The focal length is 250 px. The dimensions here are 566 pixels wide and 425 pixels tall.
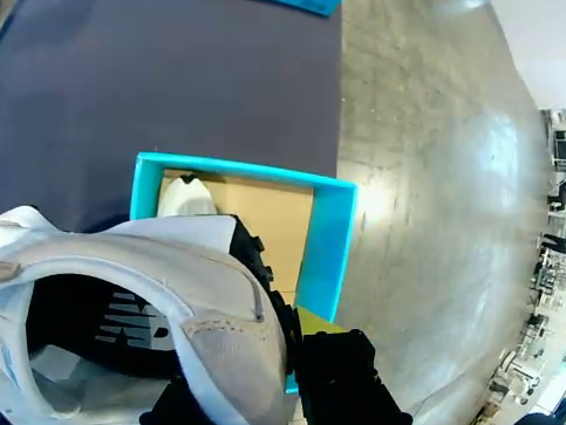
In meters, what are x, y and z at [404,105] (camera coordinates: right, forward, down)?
(0.880, 1.508, -0.771)

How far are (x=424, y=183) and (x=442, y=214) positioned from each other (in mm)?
370

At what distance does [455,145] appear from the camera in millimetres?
1748

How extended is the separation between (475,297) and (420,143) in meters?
2.15

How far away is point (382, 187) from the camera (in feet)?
4.92

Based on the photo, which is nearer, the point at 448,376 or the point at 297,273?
the point at 297,273

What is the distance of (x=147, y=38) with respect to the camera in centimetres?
33.5

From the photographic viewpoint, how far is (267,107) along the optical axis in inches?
16.93

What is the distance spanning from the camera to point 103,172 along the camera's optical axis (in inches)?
13.62

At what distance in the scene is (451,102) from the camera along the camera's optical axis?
1.71 meters

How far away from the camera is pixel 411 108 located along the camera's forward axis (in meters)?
1.53

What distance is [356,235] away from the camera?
1.47 meters

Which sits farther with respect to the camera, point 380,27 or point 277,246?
point 380,27

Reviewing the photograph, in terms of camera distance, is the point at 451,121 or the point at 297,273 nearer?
the point at 297,273

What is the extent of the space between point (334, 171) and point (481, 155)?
2521 mm

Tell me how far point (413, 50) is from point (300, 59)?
1.80 meters

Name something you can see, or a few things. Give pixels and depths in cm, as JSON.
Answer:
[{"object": "shoe", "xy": [122, 282], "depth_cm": 6.7}]

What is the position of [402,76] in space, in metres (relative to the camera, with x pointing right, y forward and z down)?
(0.893, 1.482, -1.015)
